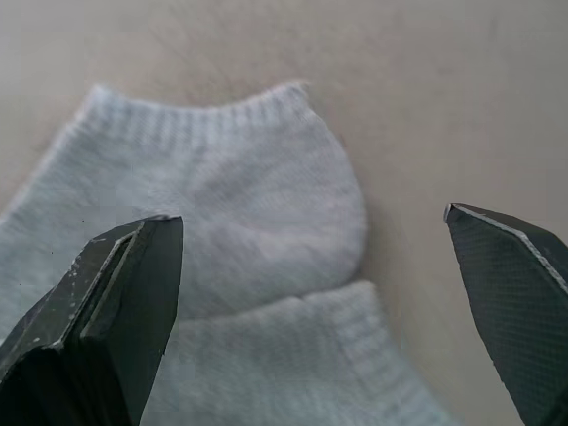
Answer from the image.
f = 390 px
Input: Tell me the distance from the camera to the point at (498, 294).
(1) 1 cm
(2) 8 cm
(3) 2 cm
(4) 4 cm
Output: 2
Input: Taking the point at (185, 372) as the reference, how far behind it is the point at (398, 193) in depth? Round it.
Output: 4 cm
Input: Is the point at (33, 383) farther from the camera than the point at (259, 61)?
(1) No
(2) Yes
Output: 1
